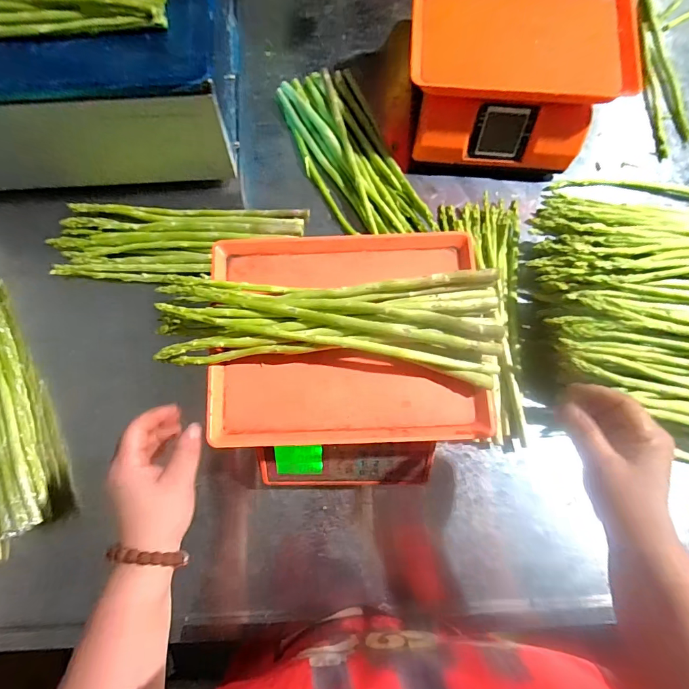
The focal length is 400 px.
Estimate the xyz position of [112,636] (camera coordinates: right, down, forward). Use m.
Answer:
(-0.174, 0.218, 0.267)

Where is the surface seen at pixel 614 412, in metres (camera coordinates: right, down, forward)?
(0.222, 0.059, 0.341)

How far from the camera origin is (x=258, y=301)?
0.41 m

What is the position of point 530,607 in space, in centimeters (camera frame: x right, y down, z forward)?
(22.4, 32.1, 47.2)

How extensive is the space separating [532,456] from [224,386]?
1.305 ft

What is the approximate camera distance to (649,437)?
32.2cm

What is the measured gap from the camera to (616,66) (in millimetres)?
562

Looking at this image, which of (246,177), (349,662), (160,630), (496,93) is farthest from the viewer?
(246,177)

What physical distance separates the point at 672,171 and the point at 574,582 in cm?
64.2

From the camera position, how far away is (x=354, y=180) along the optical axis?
617mm

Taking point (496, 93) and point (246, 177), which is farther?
point (246, 177)

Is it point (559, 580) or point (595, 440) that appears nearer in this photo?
point (595, 440)

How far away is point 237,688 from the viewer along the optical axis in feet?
0.72

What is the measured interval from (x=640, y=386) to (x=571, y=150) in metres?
0.35

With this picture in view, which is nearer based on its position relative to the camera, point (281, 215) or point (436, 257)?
point (436, 257)

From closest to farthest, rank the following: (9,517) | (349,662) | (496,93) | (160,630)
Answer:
(349,662) → (160,630) → (9,517) → (496,93)

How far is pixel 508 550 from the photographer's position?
49.2 centimetres

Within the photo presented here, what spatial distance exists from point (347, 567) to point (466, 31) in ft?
2.39

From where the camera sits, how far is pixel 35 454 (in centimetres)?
47.7

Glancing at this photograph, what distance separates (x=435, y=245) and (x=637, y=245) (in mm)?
269

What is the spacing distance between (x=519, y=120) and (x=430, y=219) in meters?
0.18

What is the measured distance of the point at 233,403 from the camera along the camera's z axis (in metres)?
0.42

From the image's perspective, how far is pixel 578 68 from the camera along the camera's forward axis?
1.879ft
